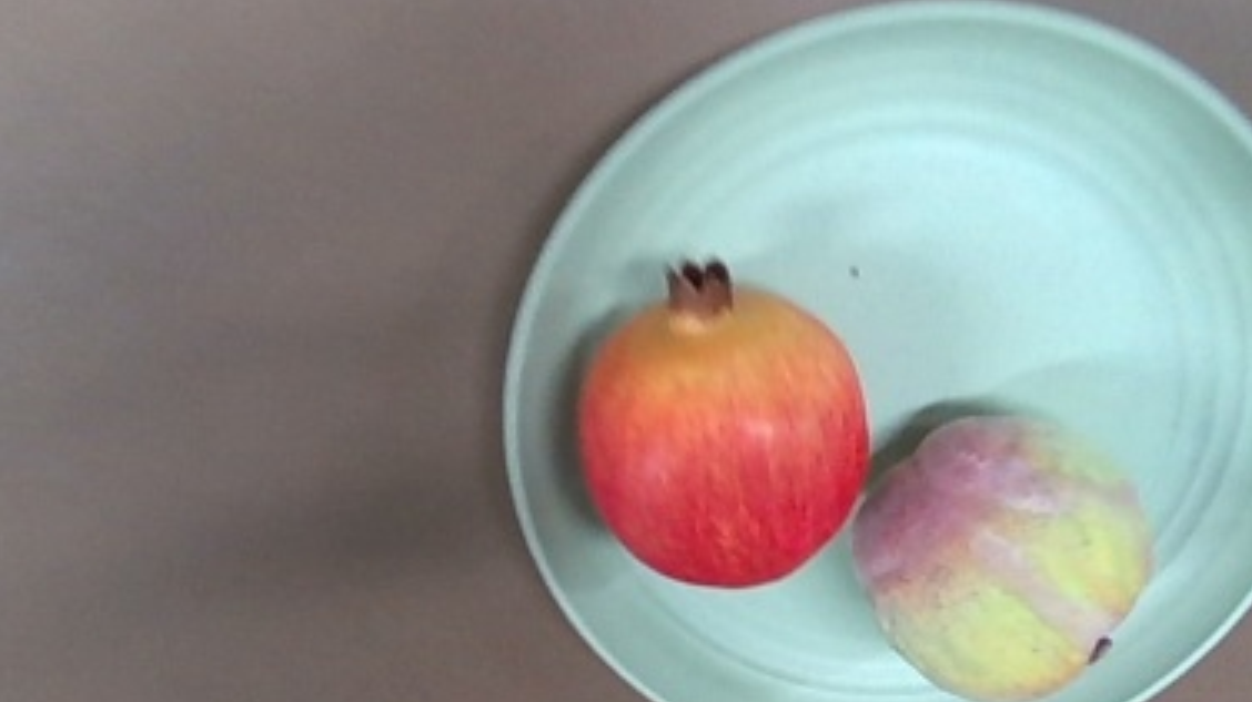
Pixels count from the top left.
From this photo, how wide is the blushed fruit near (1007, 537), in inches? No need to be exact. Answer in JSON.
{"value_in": 3}
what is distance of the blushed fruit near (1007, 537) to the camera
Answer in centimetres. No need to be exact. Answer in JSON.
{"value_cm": 32}
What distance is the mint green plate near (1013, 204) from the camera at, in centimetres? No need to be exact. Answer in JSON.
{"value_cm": 35}
